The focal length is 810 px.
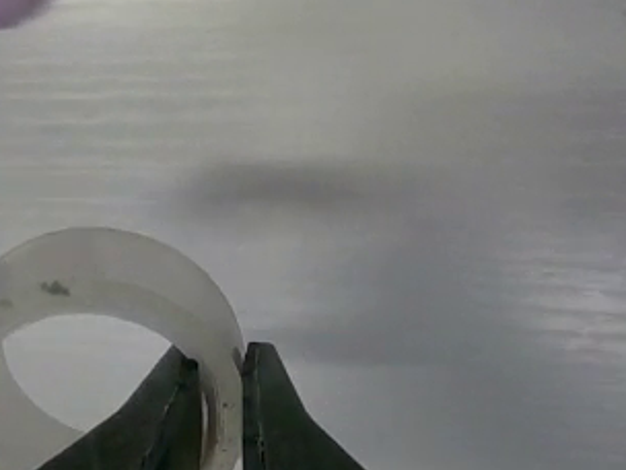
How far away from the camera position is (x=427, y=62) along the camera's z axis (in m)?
0.183

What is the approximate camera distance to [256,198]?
0.196 meters

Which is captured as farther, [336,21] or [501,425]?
[501,425]

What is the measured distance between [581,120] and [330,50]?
0.190 ft

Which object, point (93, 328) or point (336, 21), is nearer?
point (336, 21)

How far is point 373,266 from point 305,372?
3.4 centimetres

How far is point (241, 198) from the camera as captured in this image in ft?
0.643

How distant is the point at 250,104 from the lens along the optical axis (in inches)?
7.43

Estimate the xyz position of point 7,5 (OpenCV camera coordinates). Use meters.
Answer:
(-0.070, -0.052, 0.180)

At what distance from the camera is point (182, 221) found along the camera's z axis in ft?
0.654

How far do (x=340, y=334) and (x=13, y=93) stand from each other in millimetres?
100

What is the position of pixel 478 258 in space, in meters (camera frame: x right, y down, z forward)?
(0.039, 0.006, 0.197)

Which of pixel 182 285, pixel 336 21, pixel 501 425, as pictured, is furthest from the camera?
pixel 501 425

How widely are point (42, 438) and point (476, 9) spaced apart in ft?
0.415

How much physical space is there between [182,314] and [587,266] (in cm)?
10.9

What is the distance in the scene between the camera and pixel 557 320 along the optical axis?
0.656 ft

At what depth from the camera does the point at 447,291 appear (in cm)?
20.0

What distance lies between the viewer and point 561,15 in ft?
0.584

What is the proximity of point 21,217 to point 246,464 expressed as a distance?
0.136 metres

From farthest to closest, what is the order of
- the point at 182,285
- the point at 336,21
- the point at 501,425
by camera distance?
the point at 501,425 > the point at 336,21 > the point at 182,285

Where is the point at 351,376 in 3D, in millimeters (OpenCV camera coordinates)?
(9, 36, 209)

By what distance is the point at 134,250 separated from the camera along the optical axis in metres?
0.134
